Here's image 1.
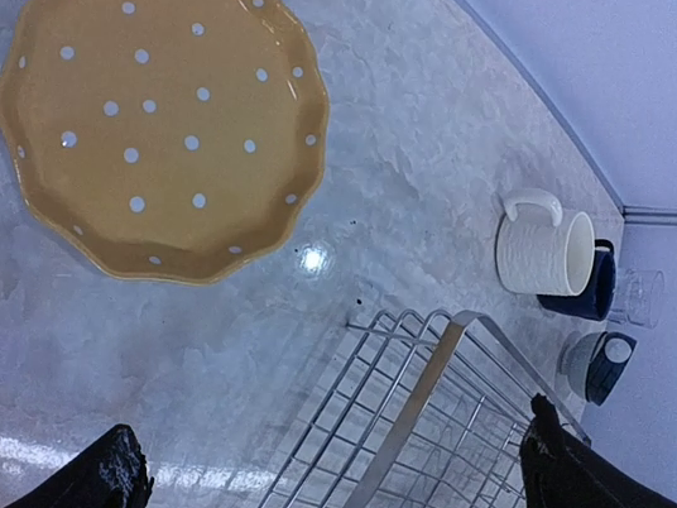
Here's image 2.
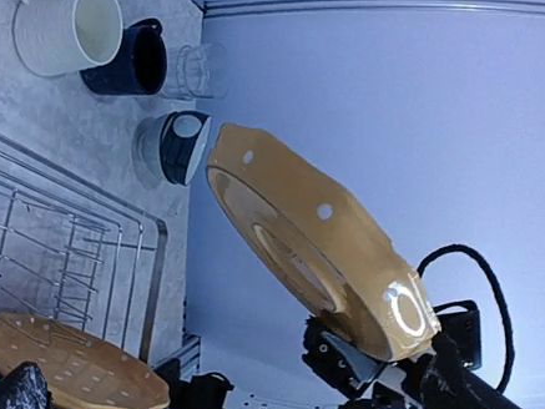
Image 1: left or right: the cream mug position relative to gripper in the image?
right
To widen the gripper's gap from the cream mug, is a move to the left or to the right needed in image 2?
right
